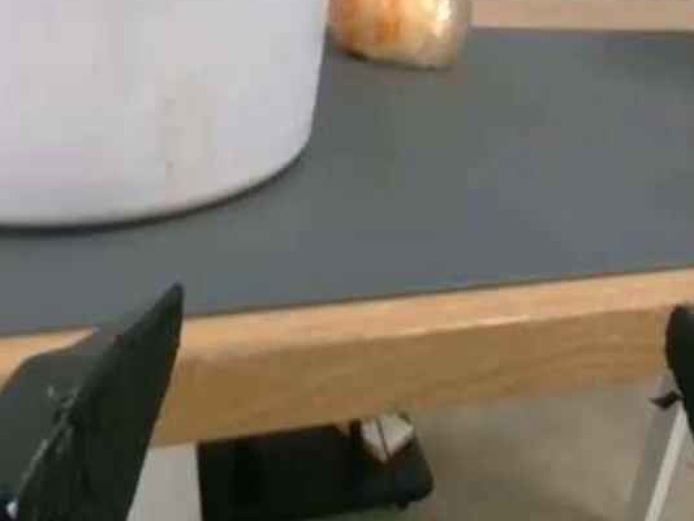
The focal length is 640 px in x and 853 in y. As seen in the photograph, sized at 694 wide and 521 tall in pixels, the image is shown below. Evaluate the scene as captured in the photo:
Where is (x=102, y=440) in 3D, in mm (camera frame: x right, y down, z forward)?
(-38, 21, 98)

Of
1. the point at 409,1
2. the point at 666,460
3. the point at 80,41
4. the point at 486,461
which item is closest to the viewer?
the point at 80,41

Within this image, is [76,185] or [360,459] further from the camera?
[360,459]

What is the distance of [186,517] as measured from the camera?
1.049m

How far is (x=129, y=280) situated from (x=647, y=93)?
14.45 inches

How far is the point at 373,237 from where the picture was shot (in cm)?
25.0

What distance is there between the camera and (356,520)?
1226 mm

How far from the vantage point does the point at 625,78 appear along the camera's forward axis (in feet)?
1.530

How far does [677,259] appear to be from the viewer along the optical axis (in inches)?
9.86

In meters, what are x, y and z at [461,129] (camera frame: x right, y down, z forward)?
(0.064, -0.054, 0.355)

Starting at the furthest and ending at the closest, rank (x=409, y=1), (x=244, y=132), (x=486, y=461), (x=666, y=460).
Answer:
(x=486, y=461) > (x=666, y=460) > (x=409, y=1) > (x=244, y=132)

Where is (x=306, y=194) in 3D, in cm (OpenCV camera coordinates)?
(-1.7, -2.1, 27.7)

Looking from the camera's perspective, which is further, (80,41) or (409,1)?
(409,1)

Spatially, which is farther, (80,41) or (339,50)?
(339,50)

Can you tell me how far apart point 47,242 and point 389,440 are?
3.652ft

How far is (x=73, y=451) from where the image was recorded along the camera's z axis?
9.0cm

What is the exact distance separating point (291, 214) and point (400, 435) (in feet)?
3.592

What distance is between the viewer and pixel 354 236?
249 mm

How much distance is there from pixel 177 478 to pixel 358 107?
0.787 metres

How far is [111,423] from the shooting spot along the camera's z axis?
101 mm

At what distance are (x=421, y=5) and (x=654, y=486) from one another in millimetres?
1011

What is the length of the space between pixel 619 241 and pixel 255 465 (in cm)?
107.9

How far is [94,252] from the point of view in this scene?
0.758 ft
